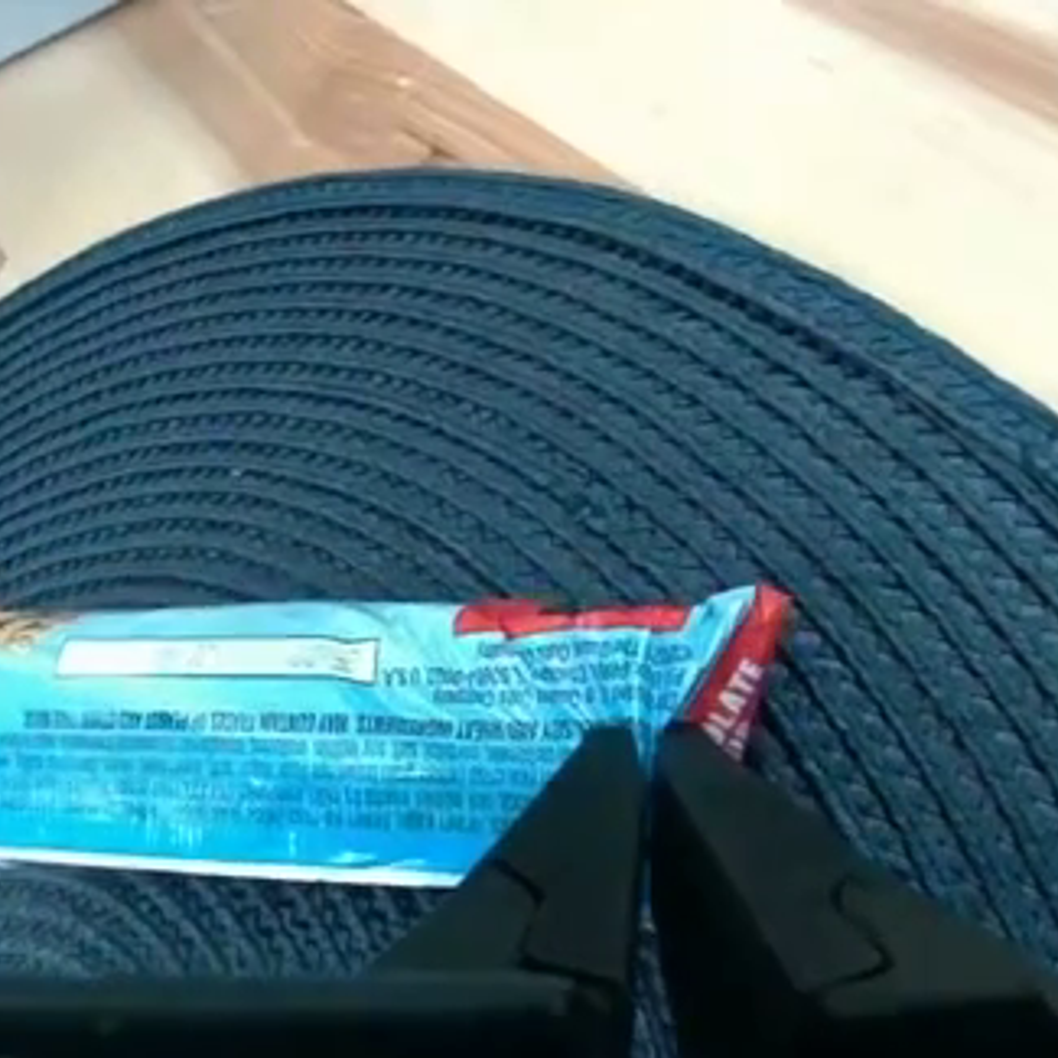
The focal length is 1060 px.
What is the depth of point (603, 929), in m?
0.07
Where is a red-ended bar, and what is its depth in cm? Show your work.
Location: (255, 747)
Opposite edges: (370, 603), (372, 883)
Span in the image = √((372 − 370)² + (883 − 603)²) = 280 px
Physical span ≈ 3.2 cm
Distance from the camera = focal length × physical span ÷ span in the image = 1060 × 3.2 ÷ 280 = 12.1 cm
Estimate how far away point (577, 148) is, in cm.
15.2
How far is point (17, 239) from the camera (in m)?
0.22
